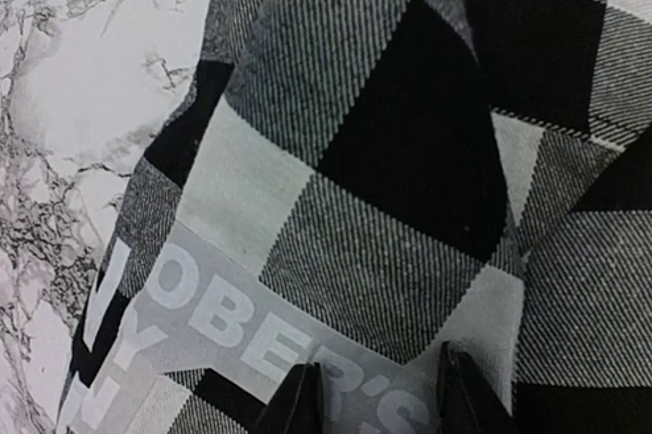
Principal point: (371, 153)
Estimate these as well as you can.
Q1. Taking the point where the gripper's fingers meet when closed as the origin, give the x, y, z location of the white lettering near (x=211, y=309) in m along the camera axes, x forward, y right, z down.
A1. [0.008, -0.040, -0.014]

